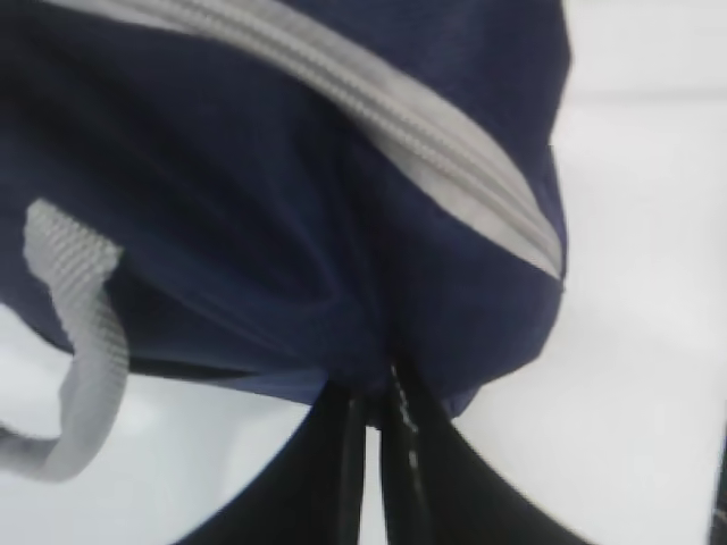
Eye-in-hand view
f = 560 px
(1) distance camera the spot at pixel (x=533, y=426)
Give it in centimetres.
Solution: 21.2cm.
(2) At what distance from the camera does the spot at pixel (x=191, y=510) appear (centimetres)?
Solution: 23.0cm.
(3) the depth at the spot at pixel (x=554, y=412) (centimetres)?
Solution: 21.2cm.
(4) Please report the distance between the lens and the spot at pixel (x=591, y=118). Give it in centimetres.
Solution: 25.2cm.
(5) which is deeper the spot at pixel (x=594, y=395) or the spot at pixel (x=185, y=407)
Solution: The spot at pixel (x=185, y=407).
